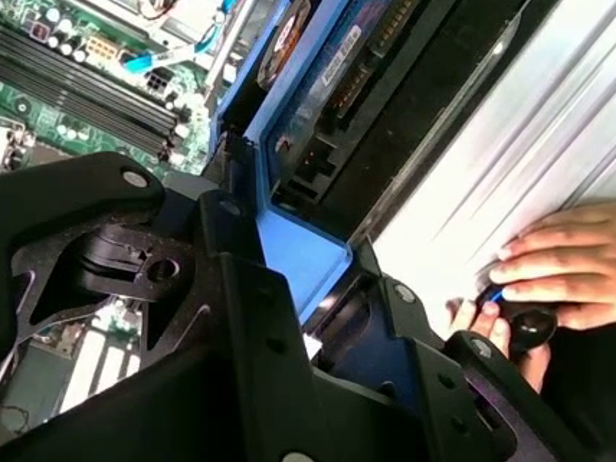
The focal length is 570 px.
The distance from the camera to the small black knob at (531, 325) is 484 mm.
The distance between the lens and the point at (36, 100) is 380 mm.
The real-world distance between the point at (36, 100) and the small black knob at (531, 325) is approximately 421 mm.
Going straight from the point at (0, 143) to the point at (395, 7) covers 358 mm.
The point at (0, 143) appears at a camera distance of 388 mm.
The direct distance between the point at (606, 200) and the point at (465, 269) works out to 123 mm.
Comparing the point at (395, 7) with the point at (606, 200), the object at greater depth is the point at (606, 200).
